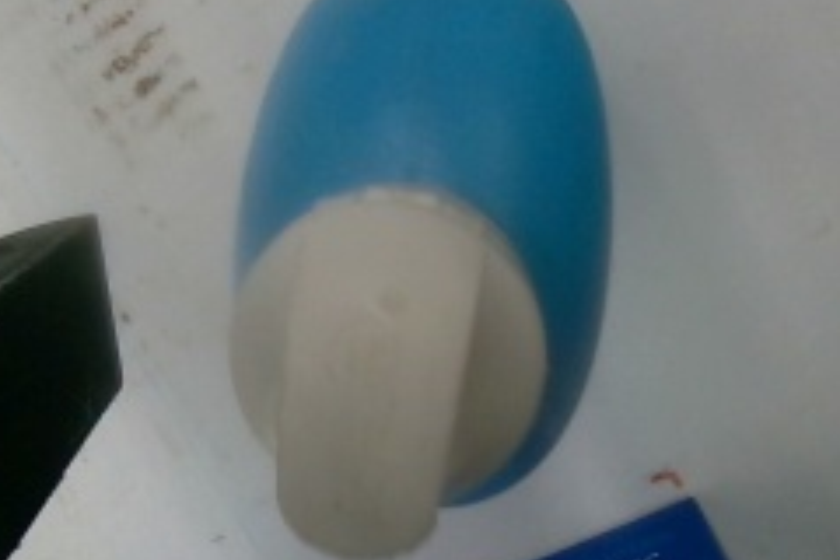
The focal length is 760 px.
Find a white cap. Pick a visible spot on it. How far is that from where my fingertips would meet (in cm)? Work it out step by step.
Where the fingertips would meet: at (474, 268), depth: about 11.4 cm
White cap: at (393, 379), depth: about 6.9 cm
Ahead = object depth - fingertip depth = 6.9 - 11.4 = -4.5 cm
Right of the fingertips: about -1.1 cm
Down from the fingertips: about 0.7 cm
Total distance = sqrt(ahead^2 + right^2 + down^2) = sqrt((-4.5)^2 + (-1.1)^2 + 0.7^2) = 4.7 cm
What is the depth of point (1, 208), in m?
0.280
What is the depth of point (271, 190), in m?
0.097
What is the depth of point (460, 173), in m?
0.089
